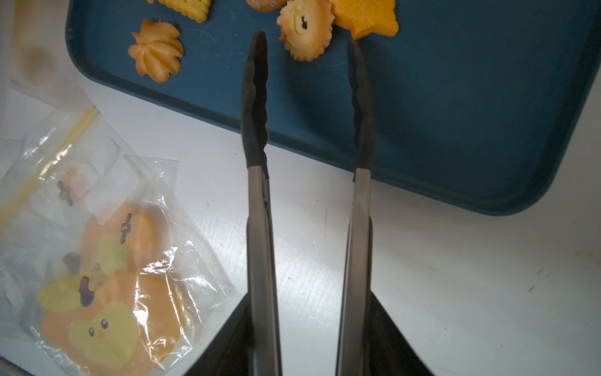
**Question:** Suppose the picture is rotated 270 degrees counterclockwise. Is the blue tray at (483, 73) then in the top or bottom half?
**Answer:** bottom

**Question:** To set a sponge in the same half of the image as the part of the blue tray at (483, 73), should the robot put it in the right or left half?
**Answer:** right

